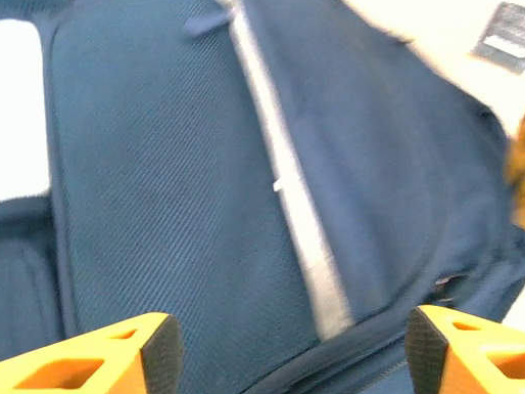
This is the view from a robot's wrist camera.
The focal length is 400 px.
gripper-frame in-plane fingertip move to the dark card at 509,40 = right 20.0 cm, up 2.9 cm
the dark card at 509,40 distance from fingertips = 37.1 cm
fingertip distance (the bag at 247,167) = 10.2 cm
